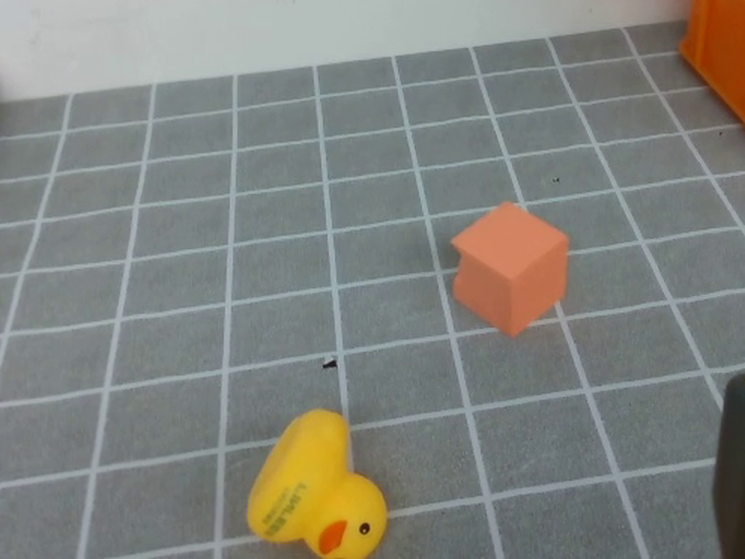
If I tell a helper to swap the yellow duck with the orange cube located at (511, 274), in which direction would they carry the yellow duck across the image, left or right?
A: right
B: left
A: right
In image pixels, stepping by dx = x of the orange cube located at (511, 274) minus x of the yellow duck moves you which way, right or left?
A: right
B: left
A: right
